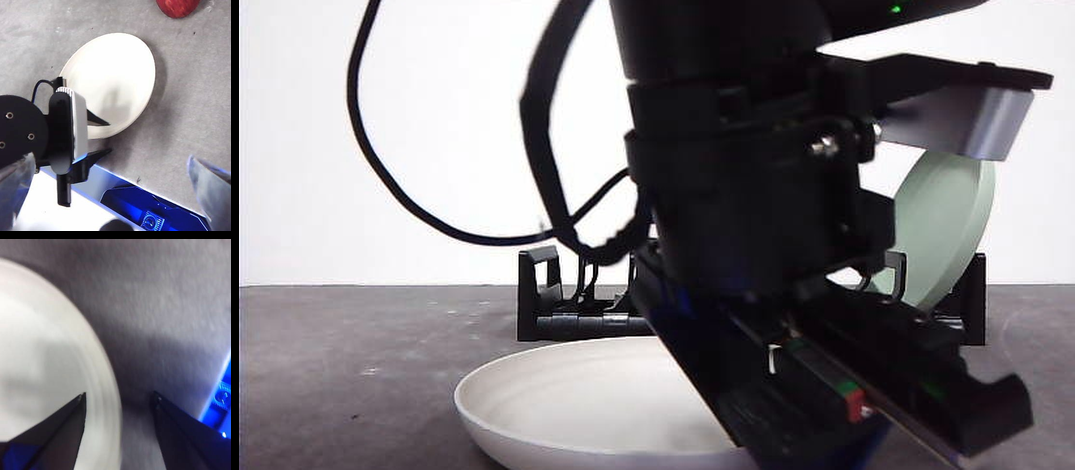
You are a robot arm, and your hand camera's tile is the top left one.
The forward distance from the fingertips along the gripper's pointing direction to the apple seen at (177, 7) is 26.3 centimeters.
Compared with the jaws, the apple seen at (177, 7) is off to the right.
